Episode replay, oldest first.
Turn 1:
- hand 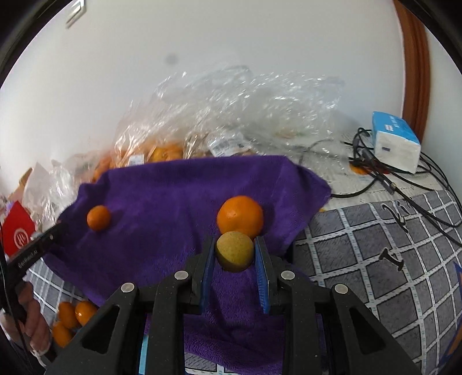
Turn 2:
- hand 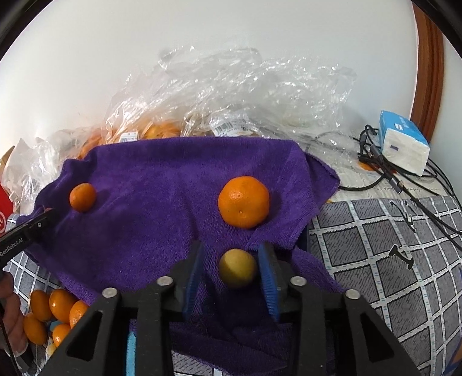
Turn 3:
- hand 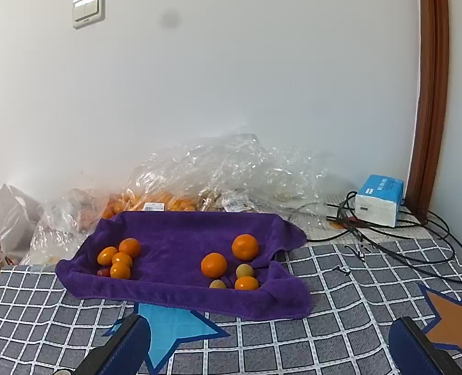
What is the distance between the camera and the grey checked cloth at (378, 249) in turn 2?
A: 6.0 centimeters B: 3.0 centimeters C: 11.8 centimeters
C
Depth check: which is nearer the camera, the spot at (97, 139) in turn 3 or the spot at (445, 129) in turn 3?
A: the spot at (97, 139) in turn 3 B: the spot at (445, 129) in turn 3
B
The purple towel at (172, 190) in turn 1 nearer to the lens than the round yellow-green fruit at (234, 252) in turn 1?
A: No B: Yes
A
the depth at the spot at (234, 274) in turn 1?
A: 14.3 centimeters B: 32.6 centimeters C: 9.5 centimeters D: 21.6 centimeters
A
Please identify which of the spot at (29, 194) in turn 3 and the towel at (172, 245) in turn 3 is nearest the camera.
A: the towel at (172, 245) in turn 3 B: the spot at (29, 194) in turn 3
A
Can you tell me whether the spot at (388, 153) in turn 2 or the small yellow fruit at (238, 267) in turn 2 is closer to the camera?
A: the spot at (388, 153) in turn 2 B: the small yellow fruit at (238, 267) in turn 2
B
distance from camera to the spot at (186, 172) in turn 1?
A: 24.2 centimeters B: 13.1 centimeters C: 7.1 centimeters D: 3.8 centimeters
A
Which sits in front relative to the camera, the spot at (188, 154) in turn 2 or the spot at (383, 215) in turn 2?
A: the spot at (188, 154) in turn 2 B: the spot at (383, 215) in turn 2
B
